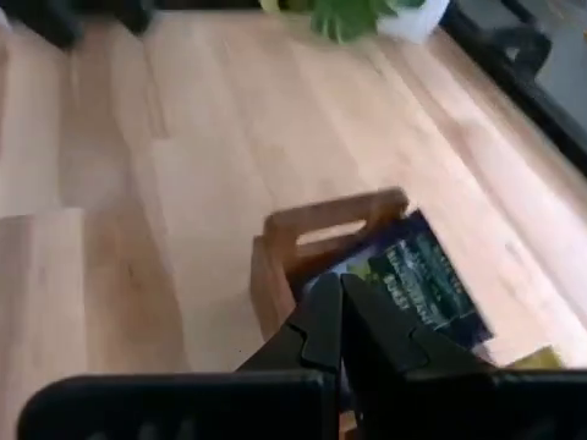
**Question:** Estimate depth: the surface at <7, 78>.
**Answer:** Roughly 289 millimeters.

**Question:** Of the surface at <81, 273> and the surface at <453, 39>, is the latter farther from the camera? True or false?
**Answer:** true

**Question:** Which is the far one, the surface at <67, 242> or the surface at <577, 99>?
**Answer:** The surface at <577, 99> is farther.

